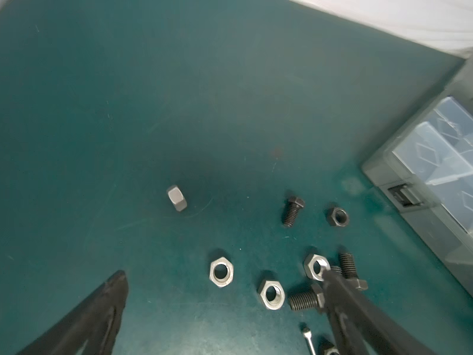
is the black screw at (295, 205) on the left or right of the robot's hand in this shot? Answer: right
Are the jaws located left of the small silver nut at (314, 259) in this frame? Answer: yes
